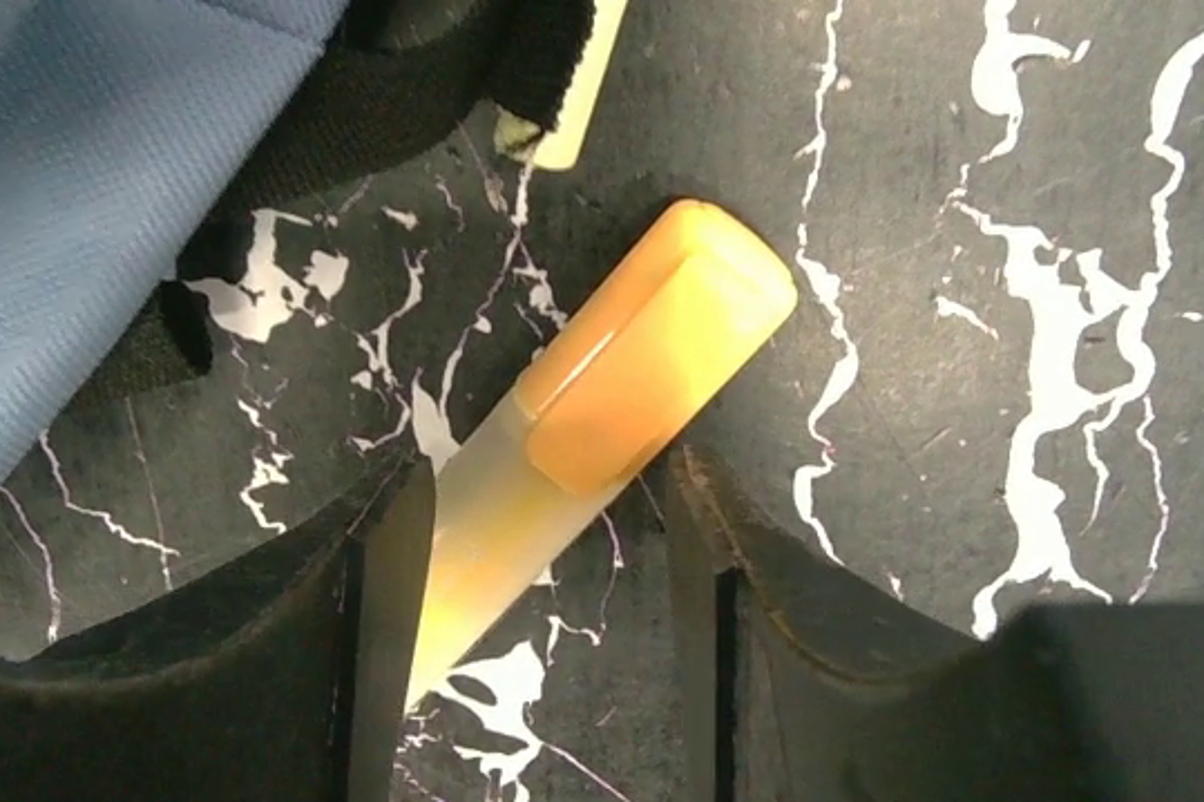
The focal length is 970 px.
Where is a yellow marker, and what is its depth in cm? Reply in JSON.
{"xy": [695, 298], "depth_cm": 13.7}
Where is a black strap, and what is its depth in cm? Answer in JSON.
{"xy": [387, 97], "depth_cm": 13.2}
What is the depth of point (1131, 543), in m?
0.165
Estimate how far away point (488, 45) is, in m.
0.133
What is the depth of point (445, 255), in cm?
15.2
